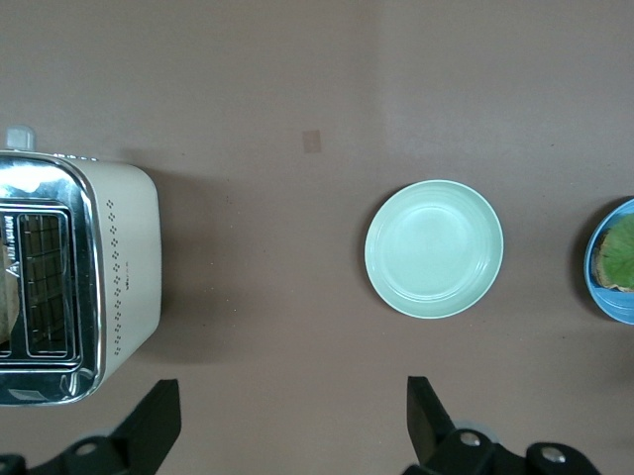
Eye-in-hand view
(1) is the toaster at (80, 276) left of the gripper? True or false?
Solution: true
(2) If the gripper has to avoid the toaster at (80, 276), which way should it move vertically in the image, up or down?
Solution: down
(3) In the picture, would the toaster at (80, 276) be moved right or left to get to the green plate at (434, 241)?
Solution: right
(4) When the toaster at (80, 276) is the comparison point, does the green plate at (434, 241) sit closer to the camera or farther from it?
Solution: farther
